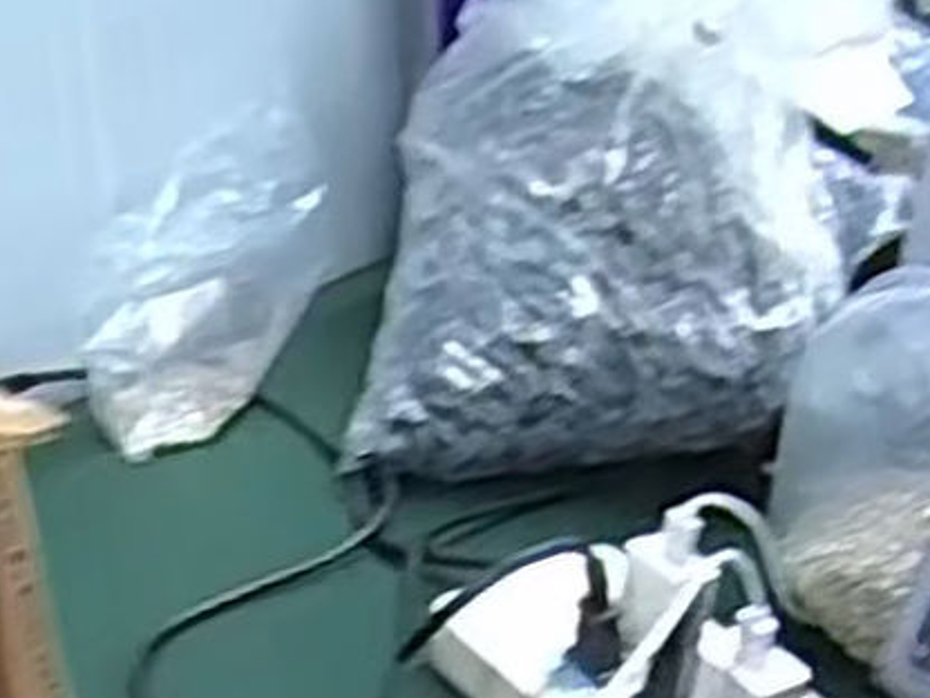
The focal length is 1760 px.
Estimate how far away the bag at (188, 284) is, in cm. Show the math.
Edges: (300, 122), (108, 442)
True size ≈ 20.4 cm
Size in pixels = sqrt((300 - 108)^2 + (442 - 122)^2) = 373 px
Depth = focal length * true size / size in pixels = 1760 * 20.4 / 373 = 96.3 cm
